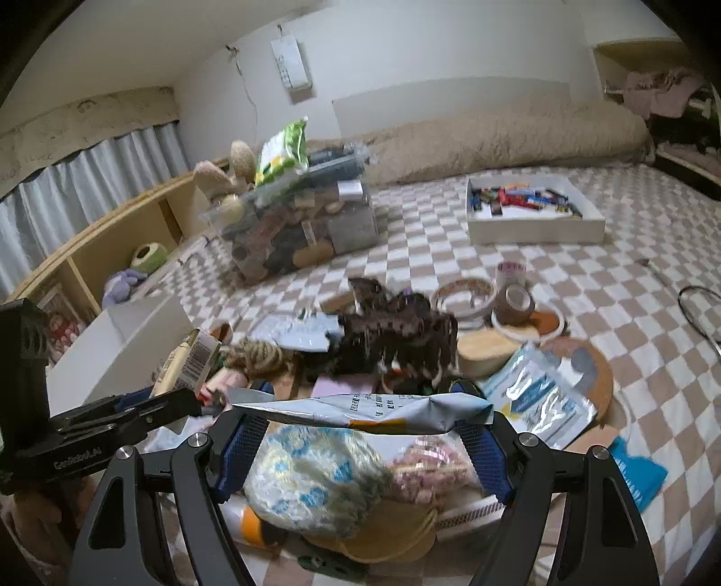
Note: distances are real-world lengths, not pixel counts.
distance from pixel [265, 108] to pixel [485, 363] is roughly fifty-six inches
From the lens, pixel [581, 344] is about eight inches away.
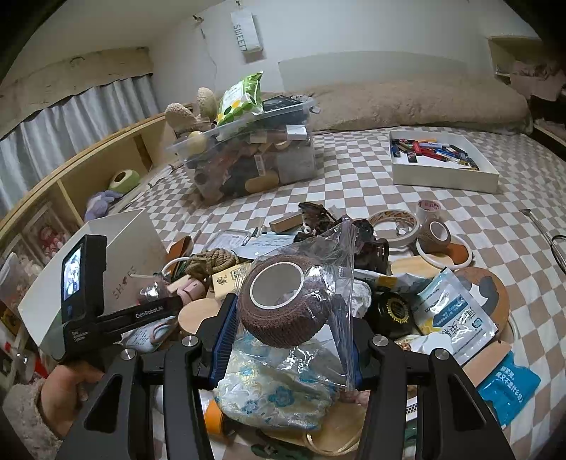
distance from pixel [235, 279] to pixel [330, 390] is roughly six inches
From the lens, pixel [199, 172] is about twenty-one inches away.
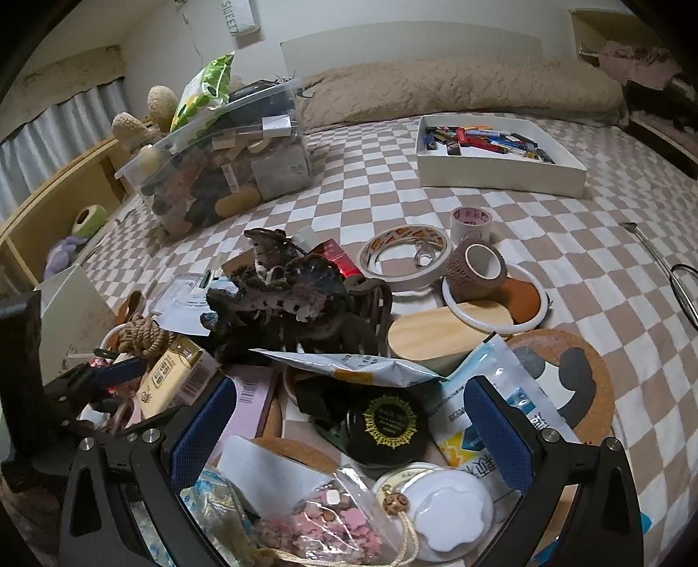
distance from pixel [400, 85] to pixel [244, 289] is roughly thirty-four inches
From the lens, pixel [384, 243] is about eleven inches away.
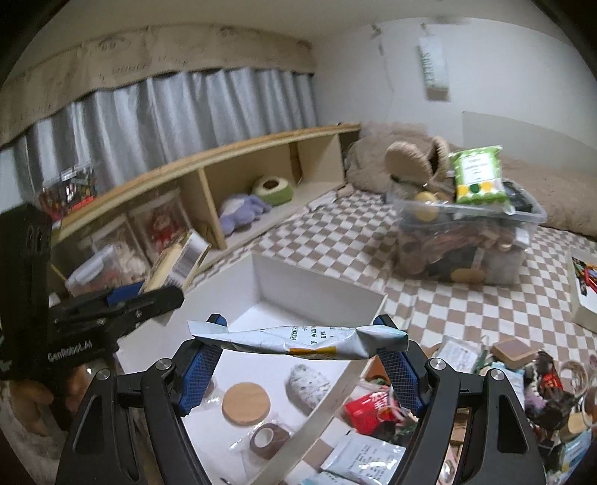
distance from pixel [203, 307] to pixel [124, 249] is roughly fourteen inches
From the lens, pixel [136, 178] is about sixteen inches away.
